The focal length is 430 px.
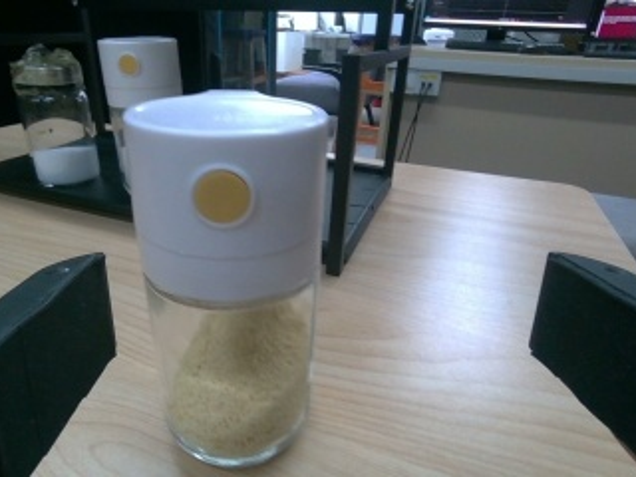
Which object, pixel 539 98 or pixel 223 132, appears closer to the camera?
pixel 223 132

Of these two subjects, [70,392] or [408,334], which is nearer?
[70,392]

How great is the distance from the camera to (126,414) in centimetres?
18.1

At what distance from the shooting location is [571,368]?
0.281ft

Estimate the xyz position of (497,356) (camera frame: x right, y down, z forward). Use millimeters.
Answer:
(94, 62, 234)

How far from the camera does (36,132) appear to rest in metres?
0.363

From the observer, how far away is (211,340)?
12.8cm

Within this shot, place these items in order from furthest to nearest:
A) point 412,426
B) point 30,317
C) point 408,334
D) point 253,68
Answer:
point 253,68
point 408,334
point 412,426
point 30,317

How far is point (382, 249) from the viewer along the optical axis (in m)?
0.337

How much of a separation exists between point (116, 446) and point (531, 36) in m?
2.094

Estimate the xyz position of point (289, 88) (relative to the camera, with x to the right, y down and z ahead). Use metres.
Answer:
(-0.227, -1.160, 3.328)

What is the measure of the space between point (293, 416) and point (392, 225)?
9.58 inches

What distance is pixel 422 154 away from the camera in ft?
5.440

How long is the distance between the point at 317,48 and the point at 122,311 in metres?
4.025

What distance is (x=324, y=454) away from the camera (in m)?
0.173

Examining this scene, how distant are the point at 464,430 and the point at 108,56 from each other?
0.329m

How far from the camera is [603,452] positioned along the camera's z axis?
0.611 ft
